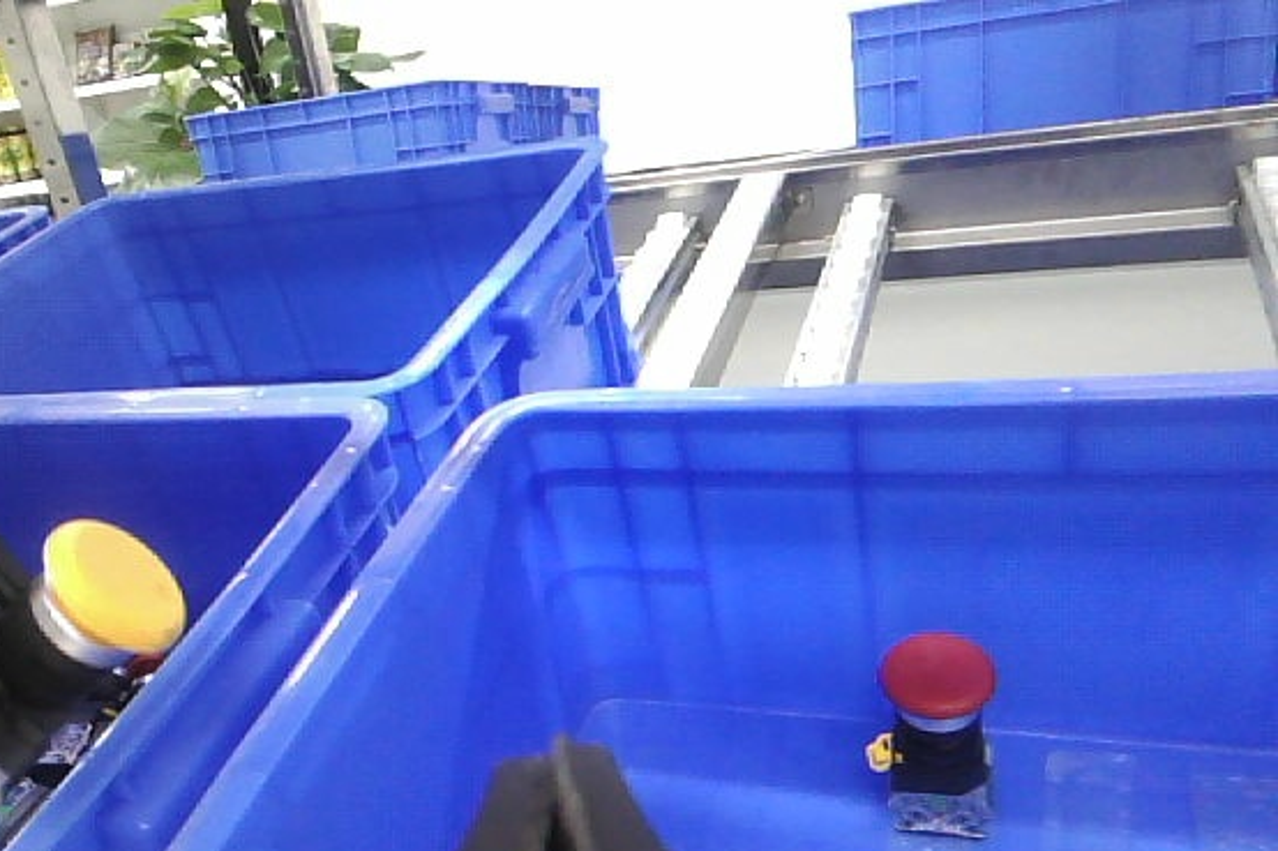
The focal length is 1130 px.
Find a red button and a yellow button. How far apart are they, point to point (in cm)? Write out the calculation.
Red button: pixel (937, 674), depth ≈ 38.3 cm
Yellow button: pixel (111, 586), depth ≈ 28.1 cm
Difference in the image plane ≈ 24.2 cm
Depth difference = 38.3 - 28.1 = 10.2 cm
Distance = √(difference in the image plane² + depth difference²) = √(24.2² + 10.2²) = 26.3 cm
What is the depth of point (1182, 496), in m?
0.36
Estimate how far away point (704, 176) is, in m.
1.00
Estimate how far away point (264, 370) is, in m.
0.87
